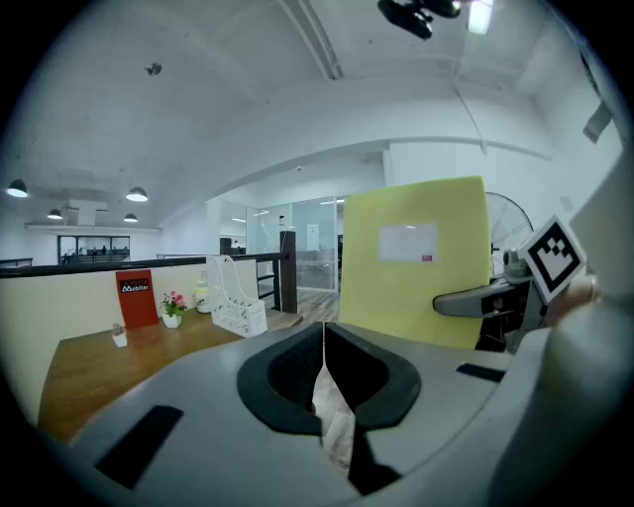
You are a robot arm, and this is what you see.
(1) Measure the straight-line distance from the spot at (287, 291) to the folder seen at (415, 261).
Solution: 170.0 cm
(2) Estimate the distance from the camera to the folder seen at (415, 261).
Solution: 19.1 cm
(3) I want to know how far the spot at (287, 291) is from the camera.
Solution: 174.0 cm
